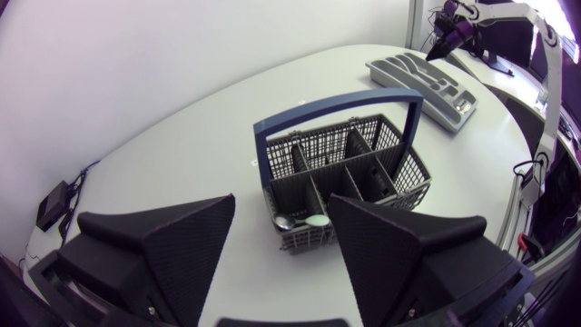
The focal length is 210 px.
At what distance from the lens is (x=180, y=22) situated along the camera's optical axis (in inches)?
18.89

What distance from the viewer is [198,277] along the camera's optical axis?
6.8 cm

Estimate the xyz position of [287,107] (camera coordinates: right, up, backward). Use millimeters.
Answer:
(15, 112, -559)

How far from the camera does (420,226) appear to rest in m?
0.049

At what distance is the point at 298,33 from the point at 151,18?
0.550m

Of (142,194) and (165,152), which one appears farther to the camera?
(165,152)

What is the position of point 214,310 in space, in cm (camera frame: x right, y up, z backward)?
(-10.6, -25.6, -23.8)

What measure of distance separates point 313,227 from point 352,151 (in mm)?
170

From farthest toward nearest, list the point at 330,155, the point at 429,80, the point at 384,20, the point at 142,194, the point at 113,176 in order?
the point at 384,20, the point at 429,80, the point at 113,176, the point at 142,194, the point at 330,155

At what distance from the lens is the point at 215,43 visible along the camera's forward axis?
0.589 metres

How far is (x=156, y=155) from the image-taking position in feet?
1.643

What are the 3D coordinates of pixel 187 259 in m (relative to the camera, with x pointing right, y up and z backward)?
(-0.035, -0.041, -0.062)

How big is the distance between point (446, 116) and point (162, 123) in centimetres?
89.1

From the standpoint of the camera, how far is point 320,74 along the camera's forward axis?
2.212 feet

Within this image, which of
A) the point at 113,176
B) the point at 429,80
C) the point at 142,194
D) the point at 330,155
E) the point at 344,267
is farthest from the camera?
the point at 429,80

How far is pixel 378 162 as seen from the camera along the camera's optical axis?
26.9 centimetres

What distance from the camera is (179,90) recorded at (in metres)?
0.612

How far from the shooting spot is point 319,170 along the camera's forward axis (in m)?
0.265

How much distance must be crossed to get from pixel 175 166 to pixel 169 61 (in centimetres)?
33.8

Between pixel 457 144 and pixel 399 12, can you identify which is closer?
pixel 457 144

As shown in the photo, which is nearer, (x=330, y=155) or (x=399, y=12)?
(x=330, y=155)

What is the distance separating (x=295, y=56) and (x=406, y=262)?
0.855 m

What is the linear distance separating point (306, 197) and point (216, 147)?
28.6 cm
